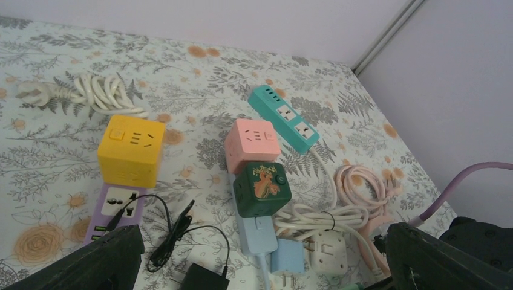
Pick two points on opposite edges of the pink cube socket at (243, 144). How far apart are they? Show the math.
Actual size ~ 8.0 cm
Edge pixels: (225, 149), (276, 135)
Size in pixels = sqrt((276 - 225)**2 + (149 - 135)**2) = 53 px
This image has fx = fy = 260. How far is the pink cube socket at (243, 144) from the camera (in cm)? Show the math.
Depth = focal length * actual size / size in pixels = 260 * 8.0 / 53 = 39.2 cm
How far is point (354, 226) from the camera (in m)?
0.427
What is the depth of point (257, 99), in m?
0.519
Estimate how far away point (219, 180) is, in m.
0.406
